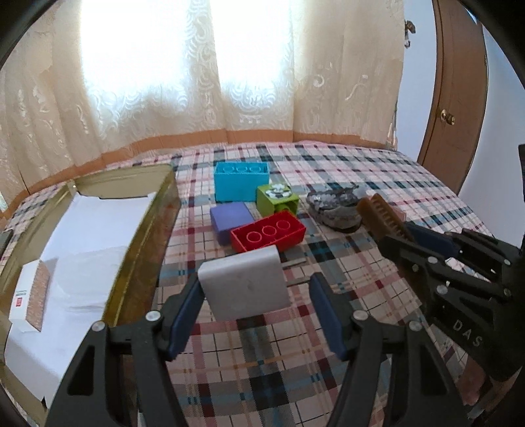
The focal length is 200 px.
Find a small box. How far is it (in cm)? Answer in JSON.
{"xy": [228, 217], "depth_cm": 19.5}
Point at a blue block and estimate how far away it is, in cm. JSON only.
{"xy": [238, 180], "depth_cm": 22.4}
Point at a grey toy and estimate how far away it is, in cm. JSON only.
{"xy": [332, 208], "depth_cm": 19.8}
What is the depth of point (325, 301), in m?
0.088
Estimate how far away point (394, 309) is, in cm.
13.7
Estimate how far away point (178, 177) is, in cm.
29.4
